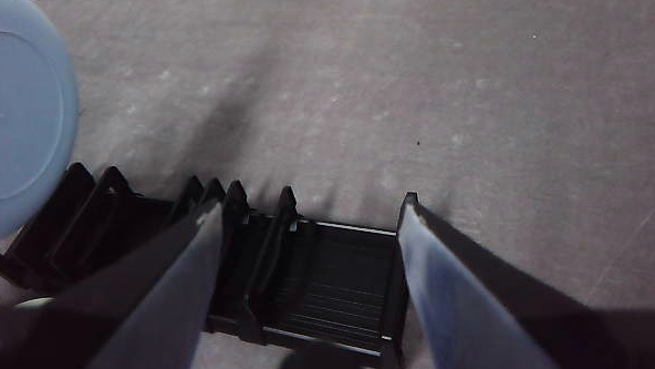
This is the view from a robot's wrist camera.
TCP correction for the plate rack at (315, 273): 0.1 inches to the right, then 8.8 inches down.
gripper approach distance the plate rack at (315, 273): 10.0 inches.
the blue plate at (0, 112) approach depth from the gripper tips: 8.4 inches.
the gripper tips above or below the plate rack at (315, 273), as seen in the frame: Above.
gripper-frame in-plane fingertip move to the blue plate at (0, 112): 8.6 inches to the left, then 2.0 inches down.
